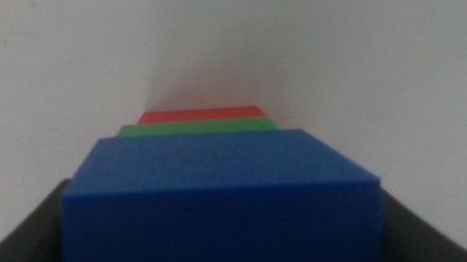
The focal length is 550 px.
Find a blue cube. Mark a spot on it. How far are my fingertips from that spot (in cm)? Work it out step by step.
Where the fingertips would meet: pixel (223, 213), depth ≈ 11.9 cm
Blue cube: pixel (213, 214), depth ≈ 10.2 cm
Forward = object depth − fingertip depth = 10.2 − 11.9 = -1.7 cm
Right of the fingertips ≈ -0.2 cm
Down from the fingertips ≈ -0.4 cm
Distance = √(forward² + right² + down²) = √((-1.7)² + (-0.2)² + (-0.4)²) = 1.8 cm
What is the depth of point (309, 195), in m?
0.105
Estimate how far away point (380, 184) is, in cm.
10.8
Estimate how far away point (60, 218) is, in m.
0.099
